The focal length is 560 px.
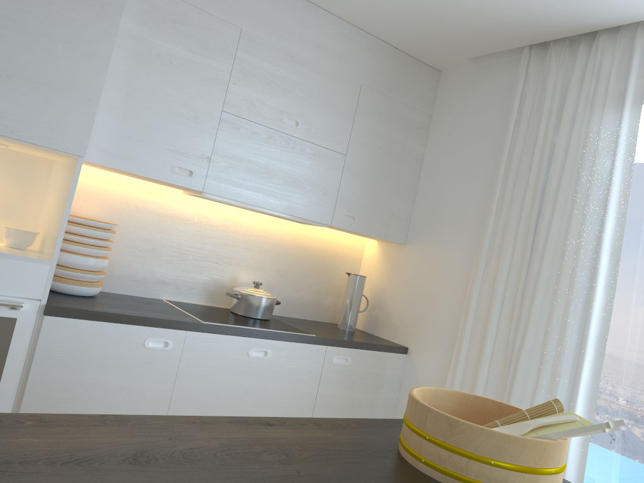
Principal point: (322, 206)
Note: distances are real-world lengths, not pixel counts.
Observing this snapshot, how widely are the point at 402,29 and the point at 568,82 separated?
36.5 inches

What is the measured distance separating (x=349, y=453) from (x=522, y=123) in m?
2.21

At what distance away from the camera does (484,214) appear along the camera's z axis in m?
3.08

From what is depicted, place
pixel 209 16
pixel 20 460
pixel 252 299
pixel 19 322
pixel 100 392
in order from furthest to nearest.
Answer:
pixel 252 299 → pixel 209 16 → pixel 100 392 → pixel 19 322 → pixel 20 460

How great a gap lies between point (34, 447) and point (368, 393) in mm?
2420

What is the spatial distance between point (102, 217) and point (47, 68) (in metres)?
0.92

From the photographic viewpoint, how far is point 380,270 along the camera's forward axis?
366cm

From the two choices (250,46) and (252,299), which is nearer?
(250,46)

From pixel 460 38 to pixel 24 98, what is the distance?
7.18ft

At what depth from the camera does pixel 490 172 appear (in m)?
3.11

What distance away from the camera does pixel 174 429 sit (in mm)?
1157

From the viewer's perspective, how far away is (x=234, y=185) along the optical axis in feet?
9.28

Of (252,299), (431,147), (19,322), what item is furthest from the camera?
(431,147)

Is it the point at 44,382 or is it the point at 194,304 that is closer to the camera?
the point at 44,382

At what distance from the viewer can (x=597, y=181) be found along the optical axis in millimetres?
2523

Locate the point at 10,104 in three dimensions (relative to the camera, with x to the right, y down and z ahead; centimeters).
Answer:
(-116, -38, 207)

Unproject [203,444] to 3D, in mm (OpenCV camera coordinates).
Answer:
(-236, 474, 1107)

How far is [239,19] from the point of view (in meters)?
2.80

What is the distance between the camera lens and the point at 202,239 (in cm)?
316

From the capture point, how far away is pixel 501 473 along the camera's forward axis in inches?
45.4

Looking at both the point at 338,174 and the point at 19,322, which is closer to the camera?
the point at 19,322

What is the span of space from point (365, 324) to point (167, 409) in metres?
1.53

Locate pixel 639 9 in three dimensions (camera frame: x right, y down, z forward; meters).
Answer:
(1.38, -0.85, 2.41)
